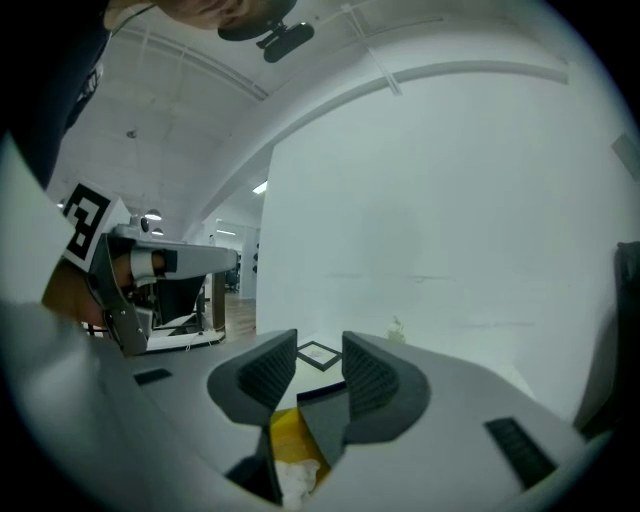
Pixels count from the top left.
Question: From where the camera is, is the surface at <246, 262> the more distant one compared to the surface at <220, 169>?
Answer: Yes

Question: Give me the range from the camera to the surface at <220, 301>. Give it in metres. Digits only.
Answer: 1.69

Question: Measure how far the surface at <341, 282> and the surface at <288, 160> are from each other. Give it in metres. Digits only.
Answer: 0.91

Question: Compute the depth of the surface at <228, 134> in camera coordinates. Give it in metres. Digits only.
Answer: 2.21

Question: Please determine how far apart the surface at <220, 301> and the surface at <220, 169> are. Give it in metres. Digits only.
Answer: 2.03

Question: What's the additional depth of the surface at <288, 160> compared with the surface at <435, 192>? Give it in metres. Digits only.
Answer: 0.52

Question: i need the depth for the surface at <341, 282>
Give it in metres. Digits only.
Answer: 0.63

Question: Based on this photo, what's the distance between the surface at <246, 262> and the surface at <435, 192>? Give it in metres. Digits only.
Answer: 4.67

